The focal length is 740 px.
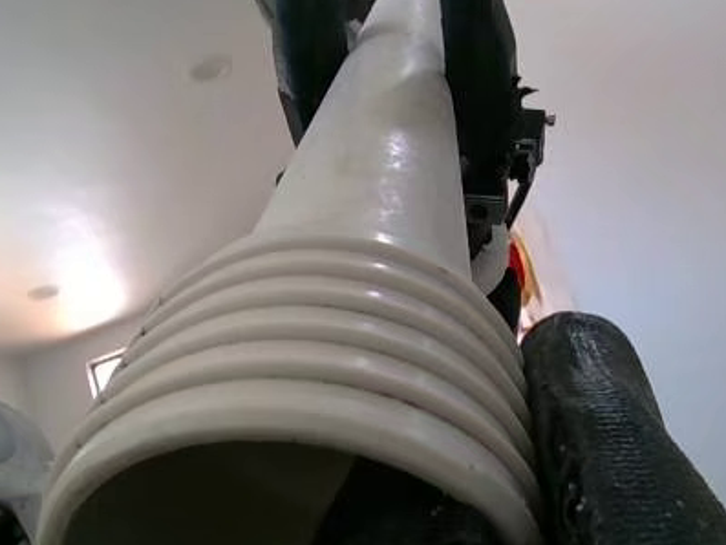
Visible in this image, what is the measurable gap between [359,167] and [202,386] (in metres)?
0.046

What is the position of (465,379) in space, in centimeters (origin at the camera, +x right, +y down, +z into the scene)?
(0.9, 0.9, 6.4)

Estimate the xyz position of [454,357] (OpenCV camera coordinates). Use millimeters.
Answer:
(8, 8, 66)

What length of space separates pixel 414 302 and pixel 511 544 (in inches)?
0.89

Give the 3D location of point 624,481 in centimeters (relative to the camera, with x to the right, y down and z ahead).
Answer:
(2.1, 1.7, 5.8)

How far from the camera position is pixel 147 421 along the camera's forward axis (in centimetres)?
6.0

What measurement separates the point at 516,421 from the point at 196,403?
2.8cm

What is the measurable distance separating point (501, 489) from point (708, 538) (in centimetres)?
1.6

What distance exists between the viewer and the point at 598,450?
6.1 centimetres

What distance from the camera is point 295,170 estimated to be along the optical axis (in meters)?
0.108

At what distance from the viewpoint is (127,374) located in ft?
0.220

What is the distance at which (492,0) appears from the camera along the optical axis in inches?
6.76

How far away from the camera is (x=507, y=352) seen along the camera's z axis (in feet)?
0.247

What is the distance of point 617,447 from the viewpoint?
61 millimetres

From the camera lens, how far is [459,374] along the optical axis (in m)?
0.064

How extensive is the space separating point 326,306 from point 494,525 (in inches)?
0.92

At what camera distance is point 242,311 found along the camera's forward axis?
2.62 inches
